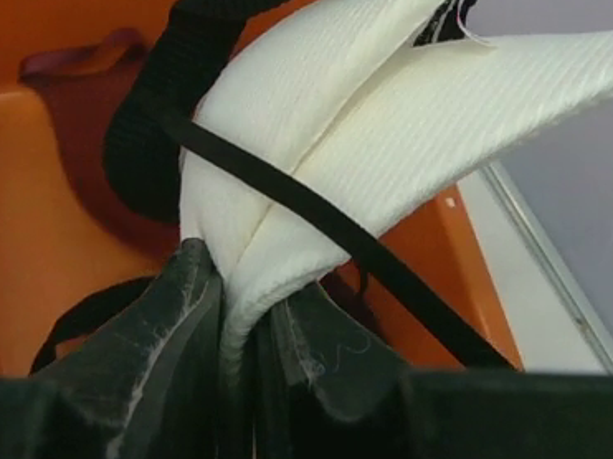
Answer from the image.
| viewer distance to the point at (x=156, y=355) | 8.4 cm. |
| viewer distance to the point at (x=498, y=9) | 52.6 cm. |
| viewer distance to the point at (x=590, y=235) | 54.2 cm. |
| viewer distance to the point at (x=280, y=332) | 9.5 cm. |
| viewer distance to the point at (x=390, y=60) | 12.4 cm. |
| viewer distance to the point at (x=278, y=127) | 11.8 cm. |
